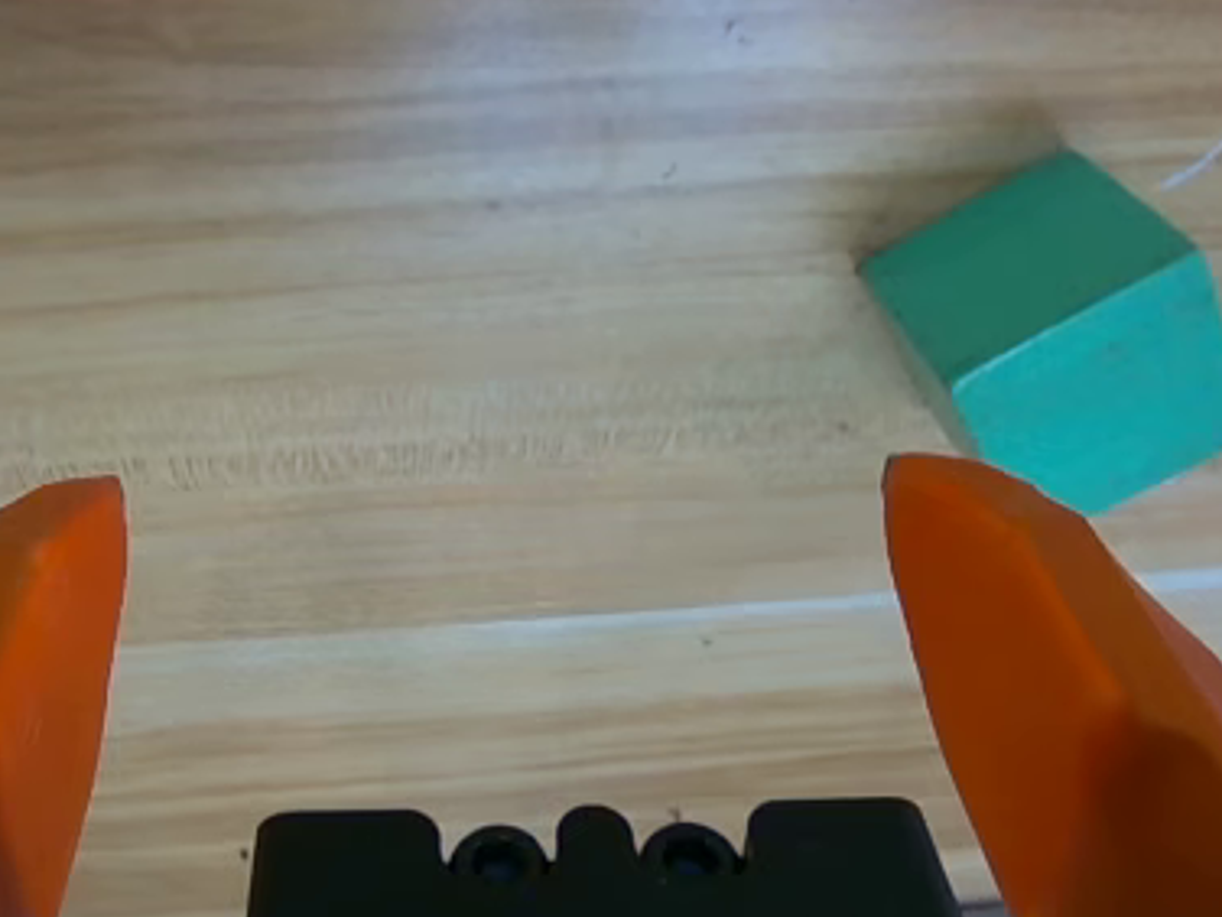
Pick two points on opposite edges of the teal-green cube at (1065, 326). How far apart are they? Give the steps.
True size ≈ 5.6 cm
Edges: (991, 188), (1151, 486)
Apparent size = √((1151 − 991)² + (486 − 188)²) = 338 px
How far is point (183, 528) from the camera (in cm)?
24.8
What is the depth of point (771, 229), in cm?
22.1
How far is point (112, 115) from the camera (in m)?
0.20
